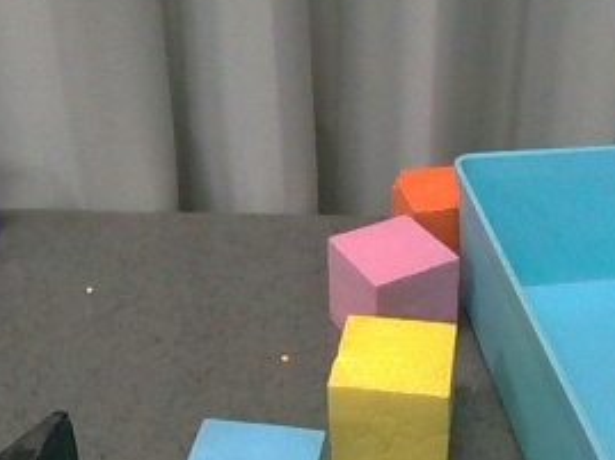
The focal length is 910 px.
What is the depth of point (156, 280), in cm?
64.2
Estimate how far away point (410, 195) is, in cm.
61.7
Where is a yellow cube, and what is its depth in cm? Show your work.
Pixel: (389, 387)
Edges: (327, 396), (452, 405)
Size in pixels = sqrt((452 - 327)**2 + (405 - 396)**2) = 125 px
Actual size ~ 6.2 cm
Distance from the camera = focal length * actual size / size in pixels = 910 * 6.2 / 125 = 45.1 cm
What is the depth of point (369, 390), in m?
0.45
